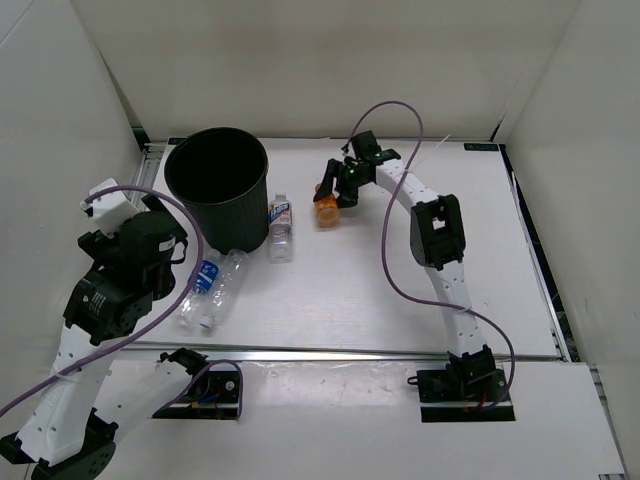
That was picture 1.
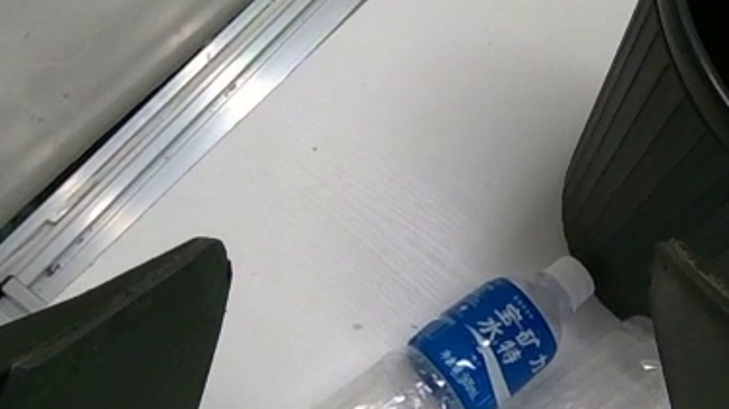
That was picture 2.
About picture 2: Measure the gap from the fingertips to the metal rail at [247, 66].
Estimated at 443 mm.

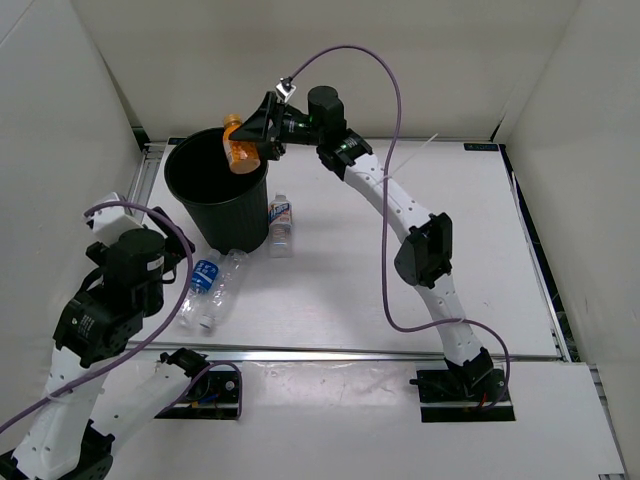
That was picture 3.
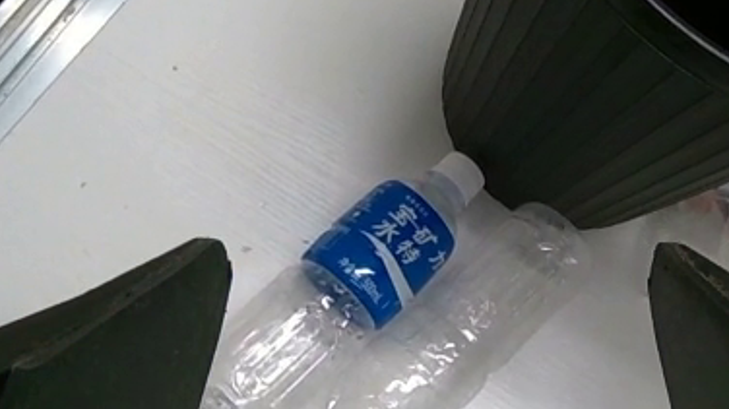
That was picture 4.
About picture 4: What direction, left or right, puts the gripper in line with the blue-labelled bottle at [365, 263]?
Pretty sure it's left.

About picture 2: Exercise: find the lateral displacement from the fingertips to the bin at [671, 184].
It comes to 94 mm to the right.

